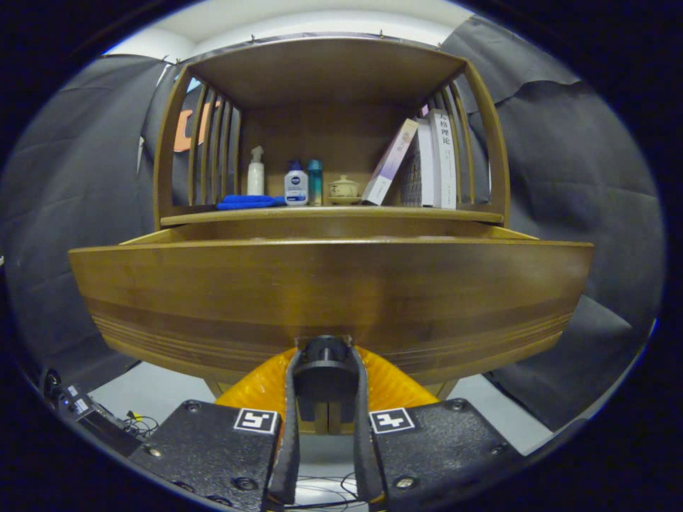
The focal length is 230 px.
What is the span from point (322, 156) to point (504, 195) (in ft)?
1.55

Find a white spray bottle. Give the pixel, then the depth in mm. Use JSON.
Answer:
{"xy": [255, 171], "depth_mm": 531}

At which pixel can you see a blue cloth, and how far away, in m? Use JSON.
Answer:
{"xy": [247, 201], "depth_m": 0.461}

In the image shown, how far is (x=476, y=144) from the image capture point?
0.79 m

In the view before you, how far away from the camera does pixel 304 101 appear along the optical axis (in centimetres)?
50.2

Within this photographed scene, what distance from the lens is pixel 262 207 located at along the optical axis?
0.46 metres

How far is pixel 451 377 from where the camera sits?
0.16 metres

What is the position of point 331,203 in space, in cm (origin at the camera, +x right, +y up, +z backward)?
(-2.7, 16.2, -60.4)

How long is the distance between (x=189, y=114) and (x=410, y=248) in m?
1.29

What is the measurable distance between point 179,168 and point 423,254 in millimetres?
1150

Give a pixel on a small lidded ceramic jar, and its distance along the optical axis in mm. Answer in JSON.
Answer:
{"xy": [344, 189], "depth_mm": 526}

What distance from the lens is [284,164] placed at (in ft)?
1.88

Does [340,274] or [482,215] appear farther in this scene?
[482,215]

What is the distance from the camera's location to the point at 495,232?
0.27m

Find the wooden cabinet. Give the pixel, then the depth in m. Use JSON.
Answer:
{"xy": [330, 107], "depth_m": 0.528}

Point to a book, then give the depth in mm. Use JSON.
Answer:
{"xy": [391, 162], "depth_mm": 421}

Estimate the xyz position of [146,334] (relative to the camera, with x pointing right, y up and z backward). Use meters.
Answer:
(-0.181, -0.084, -0.142)

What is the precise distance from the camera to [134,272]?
0.13 m

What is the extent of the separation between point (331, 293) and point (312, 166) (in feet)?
1.66

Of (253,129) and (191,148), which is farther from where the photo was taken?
(253,129)

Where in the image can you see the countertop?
(330,213)

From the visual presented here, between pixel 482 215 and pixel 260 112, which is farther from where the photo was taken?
pixel 260 112

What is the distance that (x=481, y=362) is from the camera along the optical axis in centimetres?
15.9
